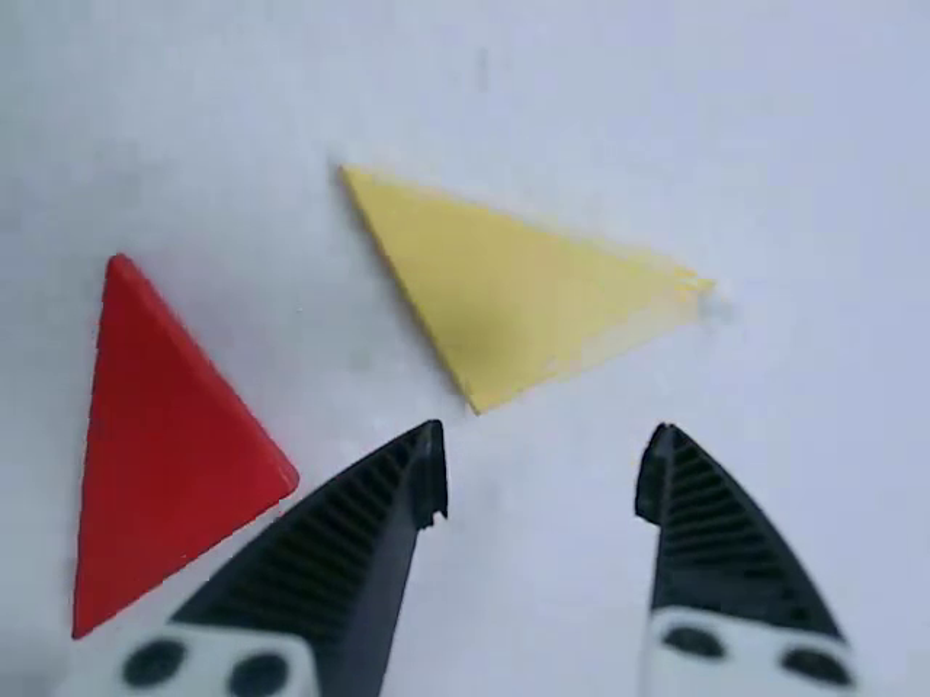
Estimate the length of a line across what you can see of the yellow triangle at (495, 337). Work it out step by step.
Actual size ≈ 5.0 cm
Edges: (474, 412), (528, 222)
Apparent size = √((528 - 474)² + (412 - 222)²) = 198 px
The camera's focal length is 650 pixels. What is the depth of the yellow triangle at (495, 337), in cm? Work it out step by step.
Distance = focal length · actual size / apparent size = 650 · 5.0 / 198 = 16.4 cm
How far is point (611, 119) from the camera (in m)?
0.158
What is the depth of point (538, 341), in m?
0.166
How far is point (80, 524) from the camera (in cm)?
16.3
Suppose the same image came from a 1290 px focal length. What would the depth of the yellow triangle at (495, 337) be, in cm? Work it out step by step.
Distance = focal length · actual size / apparent size = 1290 · 5.0 / 198 = 32.6 cm
